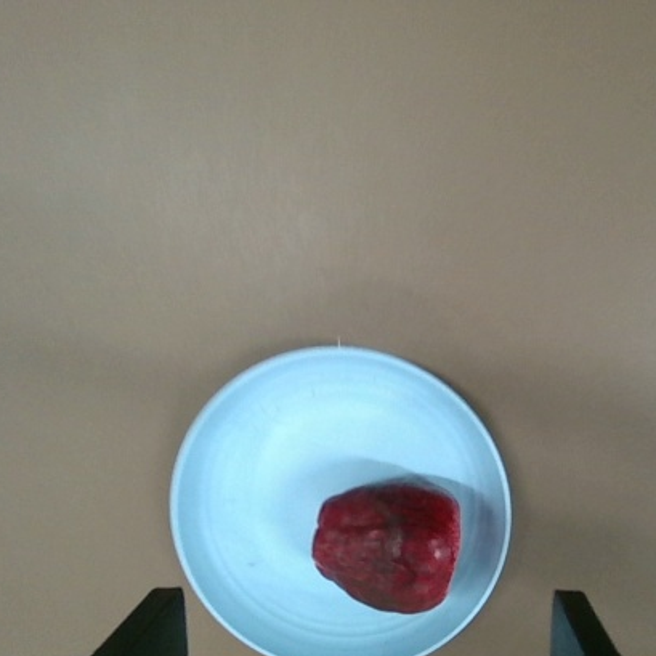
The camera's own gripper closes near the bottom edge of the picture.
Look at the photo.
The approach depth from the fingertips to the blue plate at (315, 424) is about 0.212m.
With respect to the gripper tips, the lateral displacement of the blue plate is 0.045m left.
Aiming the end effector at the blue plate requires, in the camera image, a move up.
